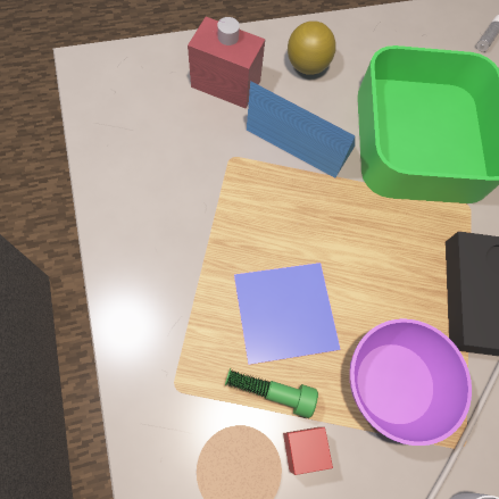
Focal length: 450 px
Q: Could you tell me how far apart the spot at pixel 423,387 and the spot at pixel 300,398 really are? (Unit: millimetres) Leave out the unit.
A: 144
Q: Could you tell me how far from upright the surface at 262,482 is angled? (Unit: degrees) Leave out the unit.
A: 90
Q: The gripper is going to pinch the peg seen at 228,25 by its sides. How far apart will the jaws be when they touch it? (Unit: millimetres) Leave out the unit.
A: 26
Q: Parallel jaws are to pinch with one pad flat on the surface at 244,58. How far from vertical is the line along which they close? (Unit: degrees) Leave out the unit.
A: 1
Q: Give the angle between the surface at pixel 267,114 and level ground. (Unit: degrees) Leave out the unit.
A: 90
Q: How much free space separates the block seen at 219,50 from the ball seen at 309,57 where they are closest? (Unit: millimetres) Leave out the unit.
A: 40
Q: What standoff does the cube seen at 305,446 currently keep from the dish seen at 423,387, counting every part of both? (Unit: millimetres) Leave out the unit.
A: 38
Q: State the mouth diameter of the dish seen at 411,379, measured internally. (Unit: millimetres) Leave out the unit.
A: 116
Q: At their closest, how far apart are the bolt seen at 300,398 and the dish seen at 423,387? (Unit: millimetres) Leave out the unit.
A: 33
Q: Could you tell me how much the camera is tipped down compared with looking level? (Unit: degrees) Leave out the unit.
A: 68
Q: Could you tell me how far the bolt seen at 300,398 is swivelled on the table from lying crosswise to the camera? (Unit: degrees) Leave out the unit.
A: 17
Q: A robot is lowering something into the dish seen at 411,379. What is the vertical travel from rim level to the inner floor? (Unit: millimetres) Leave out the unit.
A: 43
